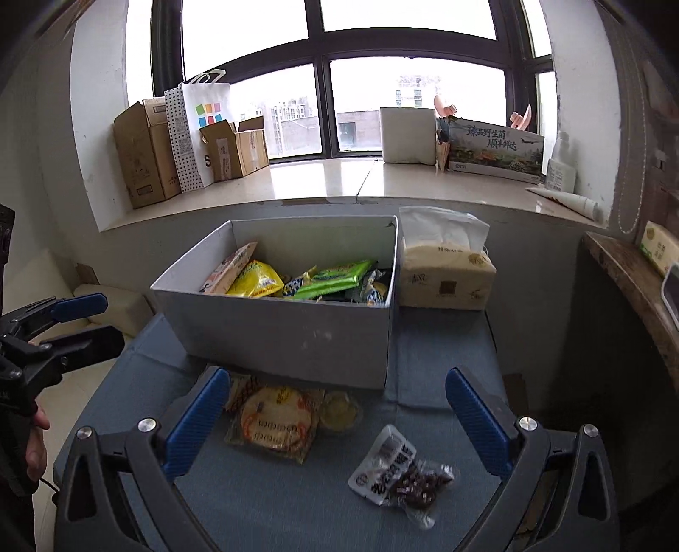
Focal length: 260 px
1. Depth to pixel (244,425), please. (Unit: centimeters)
About 23.1 cm.
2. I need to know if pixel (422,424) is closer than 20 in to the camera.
Yep
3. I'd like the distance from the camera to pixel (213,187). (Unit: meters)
Around 0.714 m.
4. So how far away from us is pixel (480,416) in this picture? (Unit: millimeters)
The depth is 74 mm.
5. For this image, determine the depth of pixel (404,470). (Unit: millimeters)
Its depth is about 182 mm.
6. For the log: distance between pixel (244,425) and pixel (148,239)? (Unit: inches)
It's about 25.2 in.
